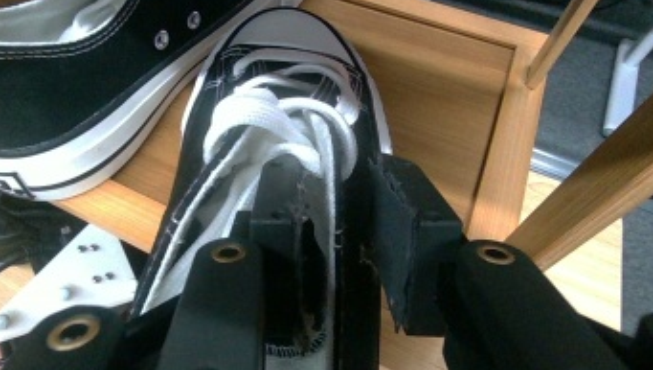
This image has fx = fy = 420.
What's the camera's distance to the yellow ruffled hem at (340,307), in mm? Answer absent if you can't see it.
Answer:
absent
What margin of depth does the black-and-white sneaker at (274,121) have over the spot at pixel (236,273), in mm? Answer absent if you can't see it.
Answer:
Roughly 44 millimeters
